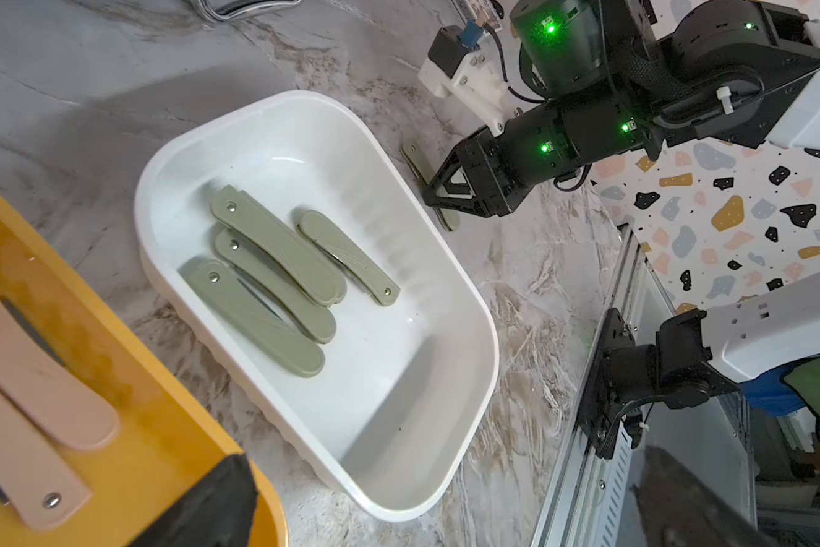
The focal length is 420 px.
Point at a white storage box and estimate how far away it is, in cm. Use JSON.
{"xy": [381, 420], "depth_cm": 31.0}
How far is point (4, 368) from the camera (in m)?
0.184
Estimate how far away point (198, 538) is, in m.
0.074
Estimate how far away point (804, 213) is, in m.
0.644
